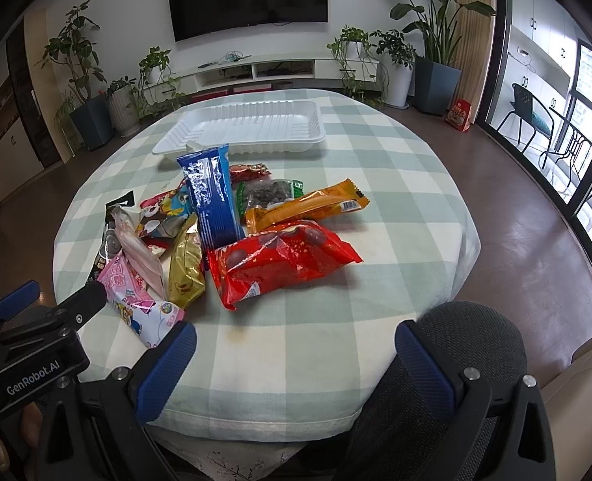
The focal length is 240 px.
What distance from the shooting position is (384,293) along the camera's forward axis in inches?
7.60

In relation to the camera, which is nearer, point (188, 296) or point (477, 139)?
point (188, 296)

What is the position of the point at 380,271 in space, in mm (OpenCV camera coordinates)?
(77, 28, 208)

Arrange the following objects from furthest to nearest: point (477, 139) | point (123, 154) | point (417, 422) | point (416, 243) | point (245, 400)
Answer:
point (477, 139)
point (123, 154)
point (416, 243)
point (245, 400)
point (417, 422)

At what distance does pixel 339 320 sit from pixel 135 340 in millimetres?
177

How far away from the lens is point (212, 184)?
21.7 cm

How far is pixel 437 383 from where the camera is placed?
0.200 feet

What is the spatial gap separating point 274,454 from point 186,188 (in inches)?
10.26

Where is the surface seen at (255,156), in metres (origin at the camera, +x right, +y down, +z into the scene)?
(-0.060, -0.125, 0.340)

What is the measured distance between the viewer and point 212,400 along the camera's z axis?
135 millimetres

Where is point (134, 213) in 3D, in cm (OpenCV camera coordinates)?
(-17.9, -3.2, 22.5)

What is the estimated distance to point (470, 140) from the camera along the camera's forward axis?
155.9cm

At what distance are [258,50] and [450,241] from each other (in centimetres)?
227.4

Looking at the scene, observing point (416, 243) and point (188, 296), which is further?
point (416, 243)

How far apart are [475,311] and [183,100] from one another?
2.32 m

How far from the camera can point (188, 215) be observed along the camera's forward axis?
0.21m

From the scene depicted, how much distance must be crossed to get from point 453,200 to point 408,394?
0.861ft

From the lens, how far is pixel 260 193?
0.26 metres

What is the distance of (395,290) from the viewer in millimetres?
194

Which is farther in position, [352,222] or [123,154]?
[123,154]

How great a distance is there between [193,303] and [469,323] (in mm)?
221

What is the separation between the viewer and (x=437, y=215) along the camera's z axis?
256mm

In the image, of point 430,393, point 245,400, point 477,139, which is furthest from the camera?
point 477,139
